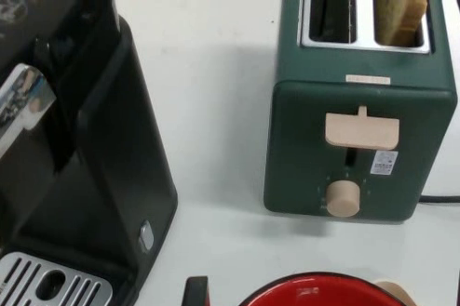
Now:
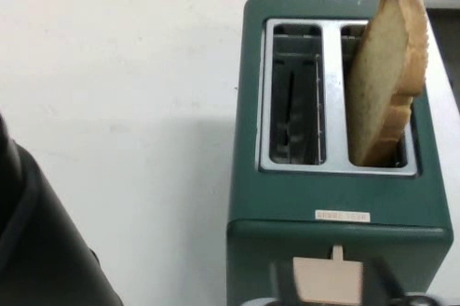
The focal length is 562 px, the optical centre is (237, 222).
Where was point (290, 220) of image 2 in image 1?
[325, 82]
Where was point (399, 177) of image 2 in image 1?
[416, 54]
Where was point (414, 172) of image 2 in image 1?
[428, 50]
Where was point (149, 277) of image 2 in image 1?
[196, 168]
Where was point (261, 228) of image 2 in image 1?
[301, 87]
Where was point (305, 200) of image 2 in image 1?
[338, 67]
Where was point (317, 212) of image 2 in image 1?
[347, 76]
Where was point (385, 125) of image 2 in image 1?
[405, 14]
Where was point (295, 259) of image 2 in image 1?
[328, 115]
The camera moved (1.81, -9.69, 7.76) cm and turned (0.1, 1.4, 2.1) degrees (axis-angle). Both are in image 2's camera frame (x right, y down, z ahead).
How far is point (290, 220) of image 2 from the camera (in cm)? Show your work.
Match in image 1: (325, 82)
Lens distortion: small
With the camera's turn undone = (325, 82) rotated by (-0.1, -1.4, -2.1) degrees = (306, 81)
Disparity in y = 81 - 220 = -139 px
Pixels from centre = 81 - 222 = -141 px
Depth = (focal length * move down - pixels from centre * move ahead) / disparity = (562 * (-9.69) - (-141) * 7.76) / (-139) = (-5445.78 - (-1094.16)) / (-139) = -4351.62 / (-139) = 31.3 cm
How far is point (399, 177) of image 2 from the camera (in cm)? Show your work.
Match in image 1: (416, 54)
Lens distortion: small
With the camera's turn undone = (416, 54) rotated by (-0.1, -1.4, -2.1) degrees = (395, 50)
Disparity in y = 50 - 177 = -127 px
Pixels from centre = 50 - 222 = -172 px
Depth = (focal length * move down - pixels from centre * move ahead) / disparity = (562 * (-9.69) - (-172) * 7.76) / (-127) = (-5445.78 - (-1334.72)) / (-127) = -4111.06 / (-127) = 32.4 cm
